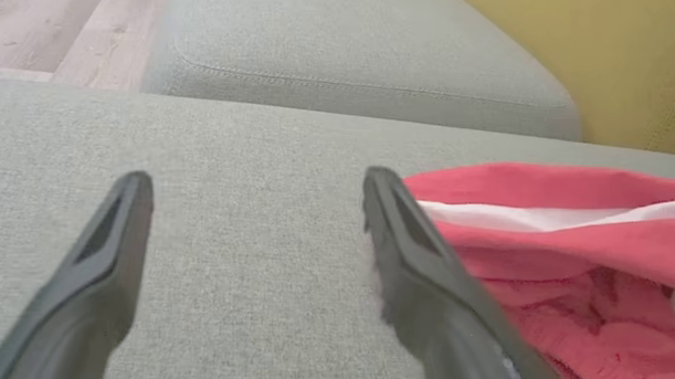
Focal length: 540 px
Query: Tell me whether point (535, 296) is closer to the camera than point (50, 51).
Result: Yes.
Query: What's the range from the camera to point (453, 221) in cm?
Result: 27.0 cm.
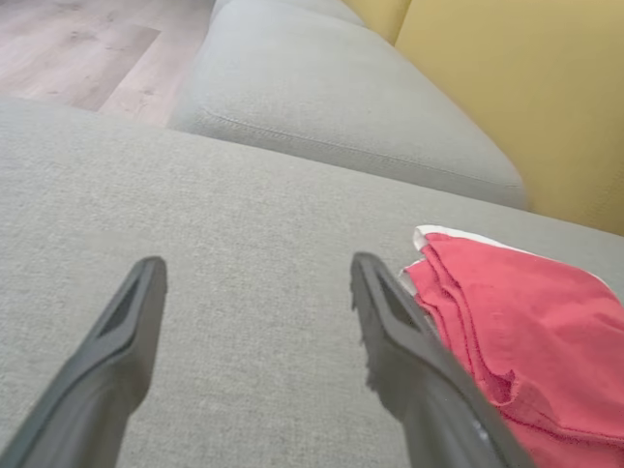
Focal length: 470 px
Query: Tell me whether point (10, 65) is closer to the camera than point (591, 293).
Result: No.
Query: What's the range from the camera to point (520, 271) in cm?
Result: 31.1 cm.
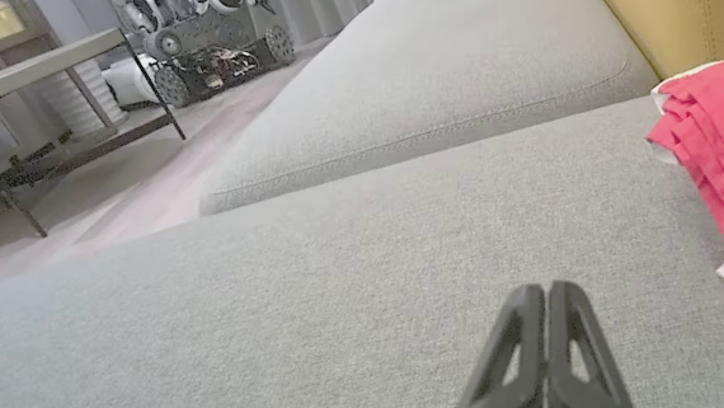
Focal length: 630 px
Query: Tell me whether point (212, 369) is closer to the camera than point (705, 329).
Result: No.
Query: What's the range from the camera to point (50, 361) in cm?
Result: 41.9 cm.
